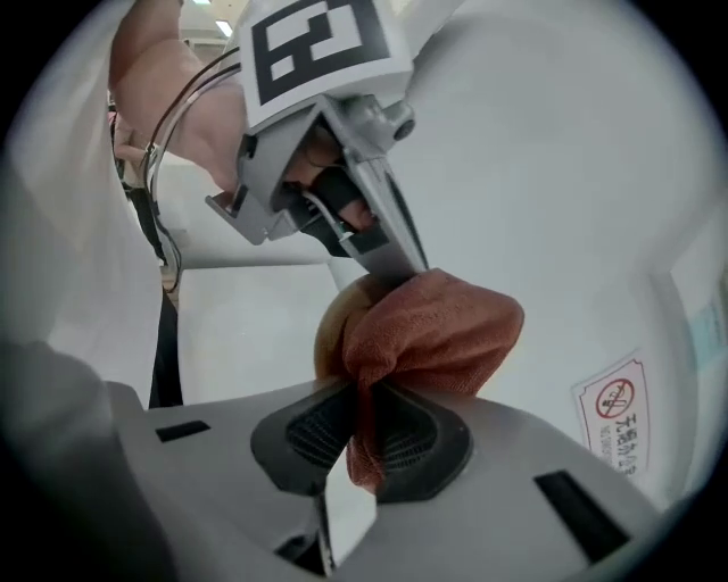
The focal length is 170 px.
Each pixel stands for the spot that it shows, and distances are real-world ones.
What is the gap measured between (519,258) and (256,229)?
12.24 inches

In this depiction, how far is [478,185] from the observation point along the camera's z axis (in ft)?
0.732

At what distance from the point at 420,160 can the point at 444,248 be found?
191 mm

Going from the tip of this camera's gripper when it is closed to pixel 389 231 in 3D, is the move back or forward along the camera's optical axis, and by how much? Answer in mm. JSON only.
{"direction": "back", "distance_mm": 26}

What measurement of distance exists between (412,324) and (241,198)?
13.4 cm

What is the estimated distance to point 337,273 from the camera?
21.25 inches

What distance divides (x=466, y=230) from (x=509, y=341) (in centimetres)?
22.0

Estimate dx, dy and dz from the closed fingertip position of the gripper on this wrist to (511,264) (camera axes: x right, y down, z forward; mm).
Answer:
(221, -94, 100)

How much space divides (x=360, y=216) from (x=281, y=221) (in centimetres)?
5.5

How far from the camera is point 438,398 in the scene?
6.9 centimetres

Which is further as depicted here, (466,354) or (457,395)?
(466,354)

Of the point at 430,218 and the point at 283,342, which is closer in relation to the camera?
the point at 430,218

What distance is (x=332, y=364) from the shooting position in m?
0.106

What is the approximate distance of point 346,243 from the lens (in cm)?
9.2

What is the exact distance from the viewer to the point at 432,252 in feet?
0.994

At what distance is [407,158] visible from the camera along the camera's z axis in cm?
31.1

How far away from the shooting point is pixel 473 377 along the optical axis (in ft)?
0.295

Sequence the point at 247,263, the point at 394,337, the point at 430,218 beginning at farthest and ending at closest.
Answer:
the point at 247,263 → the point at 430,218 → the point at 394,337

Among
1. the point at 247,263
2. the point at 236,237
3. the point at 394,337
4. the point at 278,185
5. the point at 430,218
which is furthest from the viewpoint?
the point at 247,263

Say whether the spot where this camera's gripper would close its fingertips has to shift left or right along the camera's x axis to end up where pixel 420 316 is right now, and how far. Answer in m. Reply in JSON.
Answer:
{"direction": "right", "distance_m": 0.038}

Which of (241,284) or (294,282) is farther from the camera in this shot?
(294,282)

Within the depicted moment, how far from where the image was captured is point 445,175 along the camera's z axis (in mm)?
261

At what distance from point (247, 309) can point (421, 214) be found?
1.421 ft

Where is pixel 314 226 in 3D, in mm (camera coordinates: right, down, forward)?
(-40, -51, 127)

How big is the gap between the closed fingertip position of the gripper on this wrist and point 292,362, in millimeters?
313

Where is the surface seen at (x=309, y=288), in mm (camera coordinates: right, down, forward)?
(-153, -11, 464)

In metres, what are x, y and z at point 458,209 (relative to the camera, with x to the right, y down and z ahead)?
(0.159, -0.140, 0.255)
